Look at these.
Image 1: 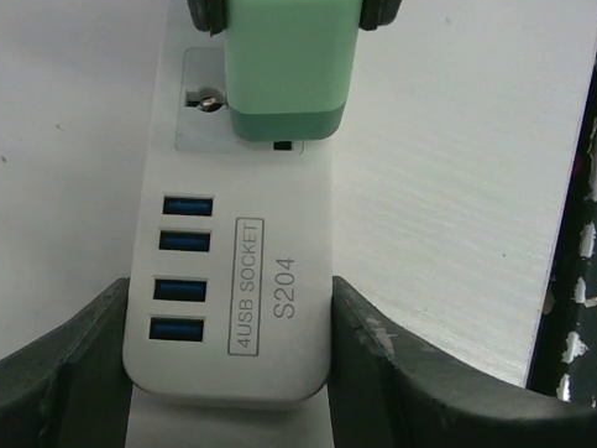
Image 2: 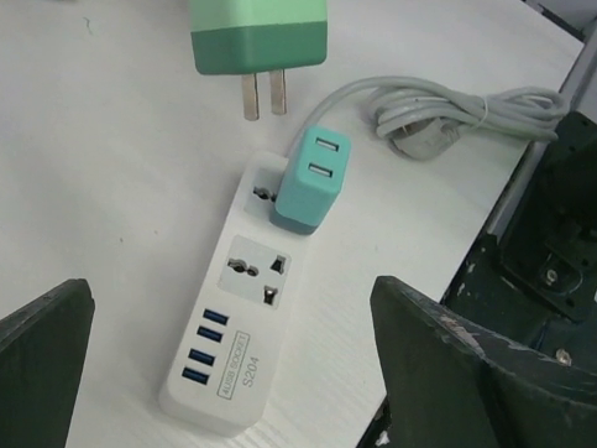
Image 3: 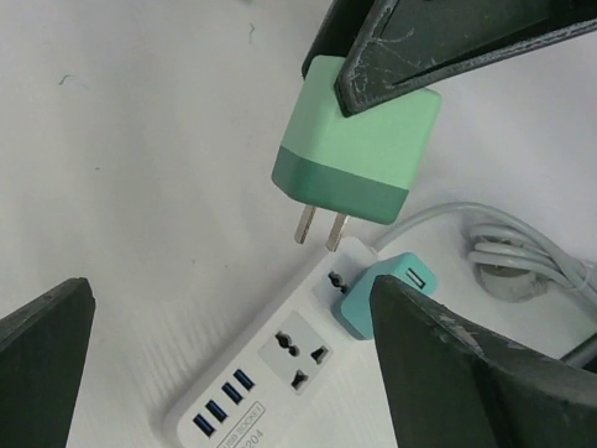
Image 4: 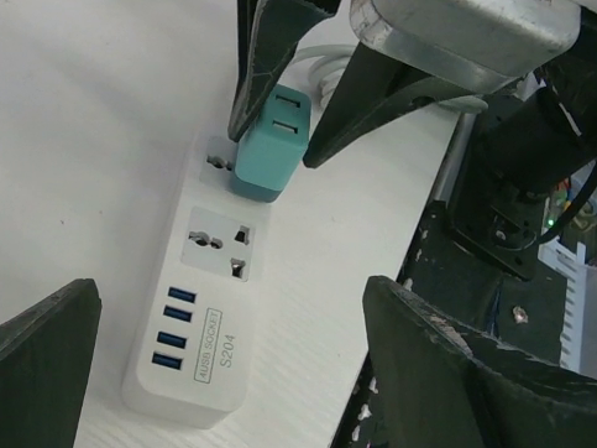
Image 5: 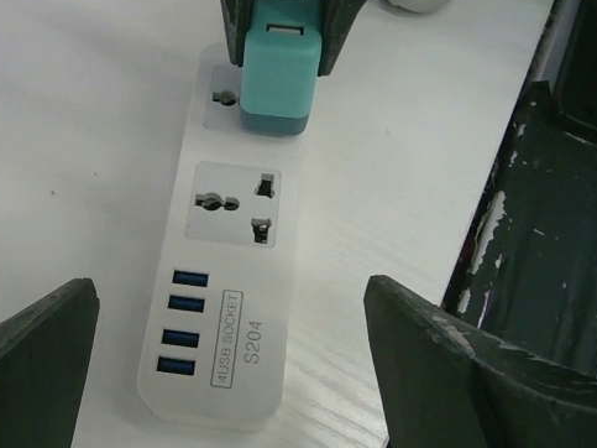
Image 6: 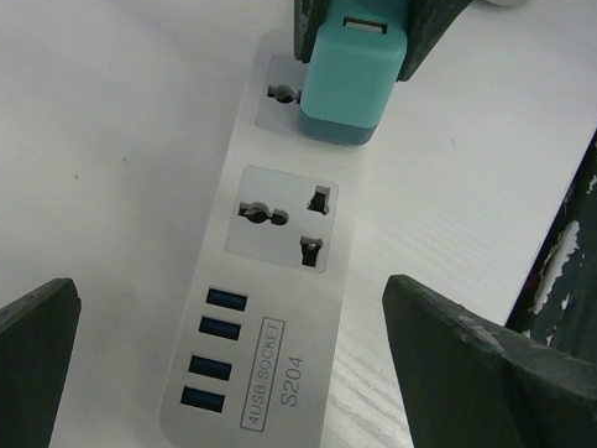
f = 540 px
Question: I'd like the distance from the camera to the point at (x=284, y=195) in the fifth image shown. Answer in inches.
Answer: around 8.3 inches

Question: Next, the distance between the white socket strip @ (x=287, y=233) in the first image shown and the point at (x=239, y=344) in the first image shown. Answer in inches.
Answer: around 1.1 inches

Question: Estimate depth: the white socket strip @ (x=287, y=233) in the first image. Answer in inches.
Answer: around 5.1 inches

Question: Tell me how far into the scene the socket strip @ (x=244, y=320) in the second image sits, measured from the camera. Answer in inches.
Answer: around 10.6 inches

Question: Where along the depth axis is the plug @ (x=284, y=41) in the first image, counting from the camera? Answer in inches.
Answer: around 3.9 inches

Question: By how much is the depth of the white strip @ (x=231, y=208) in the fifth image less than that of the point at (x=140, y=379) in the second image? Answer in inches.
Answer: 2.3 inches

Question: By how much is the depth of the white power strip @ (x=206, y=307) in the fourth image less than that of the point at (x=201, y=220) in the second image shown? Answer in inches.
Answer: 3.4 inches

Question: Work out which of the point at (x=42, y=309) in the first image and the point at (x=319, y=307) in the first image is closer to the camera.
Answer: the point at (x=319, y=307) in the first image

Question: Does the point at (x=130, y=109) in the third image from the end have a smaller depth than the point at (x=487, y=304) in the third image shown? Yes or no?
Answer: yes

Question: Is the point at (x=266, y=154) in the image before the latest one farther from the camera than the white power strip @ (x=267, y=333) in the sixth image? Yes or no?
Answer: yes

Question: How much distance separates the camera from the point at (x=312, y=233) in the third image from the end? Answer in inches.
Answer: around 12.9 inches

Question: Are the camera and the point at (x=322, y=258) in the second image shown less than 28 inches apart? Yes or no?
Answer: yes

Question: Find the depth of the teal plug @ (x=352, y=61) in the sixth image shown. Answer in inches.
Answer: around 6.1 inches

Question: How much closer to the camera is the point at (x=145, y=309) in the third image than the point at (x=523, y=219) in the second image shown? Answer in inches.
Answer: 4.0 inches

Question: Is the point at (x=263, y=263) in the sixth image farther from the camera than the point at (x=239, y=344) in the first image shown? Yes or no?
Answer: yes

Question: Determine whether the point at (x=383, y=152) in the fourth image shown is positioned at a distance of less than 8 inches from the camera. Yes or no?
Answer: no

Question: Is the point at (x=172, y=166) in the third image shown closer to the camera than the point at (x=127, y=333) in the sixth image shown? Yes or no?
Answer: no

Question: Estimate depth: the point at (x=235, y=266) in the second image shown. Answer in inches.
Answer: around 11.4 inches

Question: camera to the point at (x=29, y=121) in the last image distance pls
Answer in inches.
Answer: around 8.4 inches

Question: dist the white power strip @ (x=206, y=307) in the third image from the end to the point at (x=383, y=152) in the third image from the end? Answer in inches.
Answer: around 8.2 inches

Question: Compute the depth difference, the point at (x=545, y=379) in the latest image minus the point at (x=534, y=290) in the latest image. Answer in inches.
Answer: around -5.5 inches

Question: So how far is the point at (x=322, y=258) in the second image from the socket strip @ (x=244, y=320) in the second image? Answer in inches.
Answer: around 3.4 inches

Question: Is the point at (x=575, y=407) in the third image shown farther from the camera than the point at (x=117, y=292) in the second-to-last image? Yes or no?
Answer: no

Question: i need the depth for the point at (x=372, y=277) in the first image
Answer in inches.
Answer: around 6.4 inches

